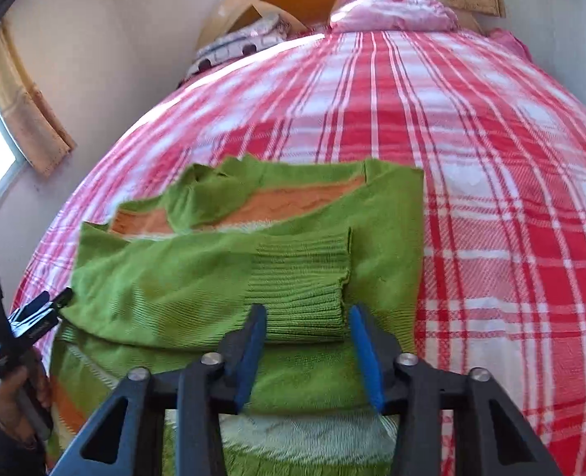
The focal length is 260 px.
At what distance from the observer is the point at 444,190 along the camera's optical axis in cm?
17.6

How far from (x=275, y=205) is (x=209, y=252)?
6.8cm

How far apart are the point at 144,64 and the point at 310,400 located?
2.365 metres

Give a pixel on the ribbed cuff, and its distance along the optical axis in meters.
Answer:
[304, 285], 0.141 meters

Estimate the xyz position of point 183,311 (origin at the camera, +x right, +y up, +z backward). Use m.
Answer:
(-0.075, -0.049, -0.156)

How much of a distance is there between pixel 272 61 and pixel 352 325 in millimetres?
864

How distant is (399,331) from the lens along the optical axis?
0.364 ft

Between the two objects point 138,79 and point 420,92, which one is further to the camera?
point 138,79

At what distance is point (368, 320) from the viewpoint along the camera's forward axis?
9.7cm

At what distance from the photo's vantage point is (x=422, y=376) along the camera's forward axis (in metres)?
0.062

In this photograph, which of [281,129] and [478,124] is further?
[281,129]

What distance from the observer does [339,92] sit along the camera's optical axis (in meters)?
0.348

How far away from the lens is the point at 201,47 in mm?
1298

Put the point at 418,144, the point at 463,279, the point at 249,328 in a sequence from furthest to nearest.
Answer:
the point at 418,144
the point at 463,279
the point at 249,328

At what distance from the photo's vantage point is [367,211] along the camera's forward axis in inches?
6.39

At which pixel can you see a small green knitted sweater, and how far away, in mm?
(230, 281), 164 mm

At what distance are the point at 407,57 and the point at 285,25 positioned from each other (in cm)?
110.7

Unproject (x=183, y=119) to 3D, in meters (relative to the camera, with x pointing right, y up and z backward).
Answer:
(-0.272, 0.290, -0.533)

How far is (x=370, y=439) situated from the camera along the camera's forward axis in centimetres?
8.6
